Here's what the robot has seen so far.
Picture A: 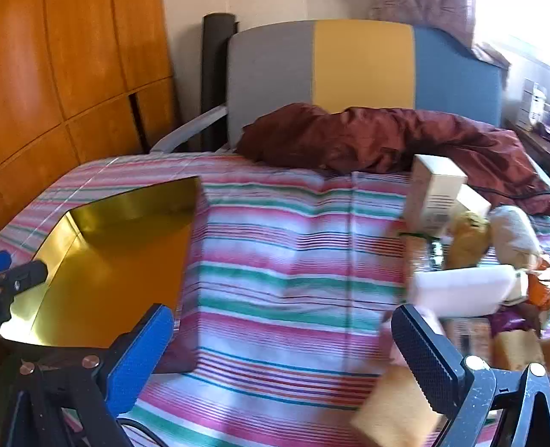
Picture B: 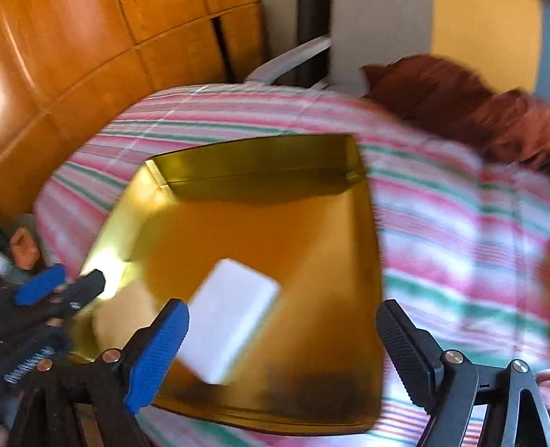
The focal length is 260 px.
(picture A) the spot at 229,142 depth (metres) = 1.119
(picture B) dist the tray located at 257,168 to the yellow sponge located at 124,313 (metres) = 0.222
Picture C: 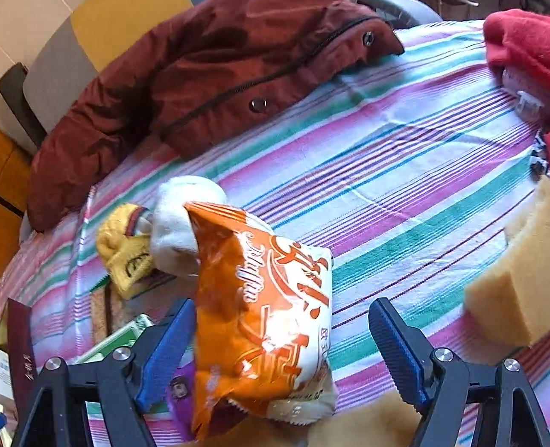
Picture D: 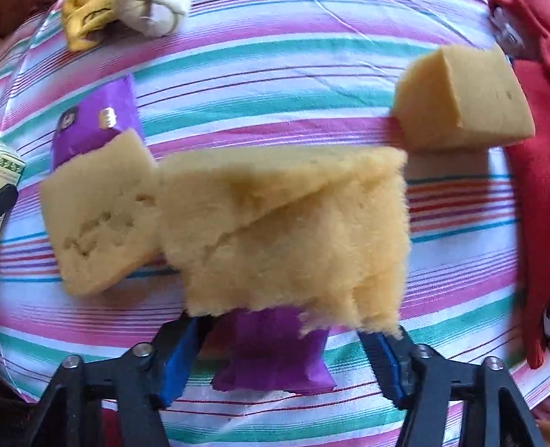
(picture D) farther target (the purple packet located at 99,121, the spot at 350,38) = spot at 350,38
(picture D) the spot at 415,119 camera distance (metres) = 0.106
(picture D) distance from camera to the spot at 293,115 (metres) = 0.131
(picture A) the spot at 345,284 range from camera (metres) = 0.257
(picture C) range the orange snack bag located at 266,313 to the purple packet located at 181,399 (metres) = 0.089
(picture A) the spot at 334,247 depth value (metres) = 0.301
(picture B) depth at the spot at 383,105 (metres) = 0.376
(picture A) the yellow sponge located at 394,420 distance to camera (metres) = 0.117
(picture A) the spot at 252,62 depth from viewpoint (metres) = 0.915
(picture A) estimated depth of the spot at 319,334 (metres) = 0.216
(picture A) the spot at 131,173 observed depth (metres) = 0.558
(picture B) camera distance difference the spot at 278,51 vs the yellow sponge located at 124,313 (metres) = 1.007
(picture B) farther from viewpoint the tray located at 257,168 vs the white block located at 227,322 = tray
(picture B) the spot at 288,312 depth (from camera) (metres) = 0.210
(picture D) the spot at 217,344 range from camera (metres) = 0.117
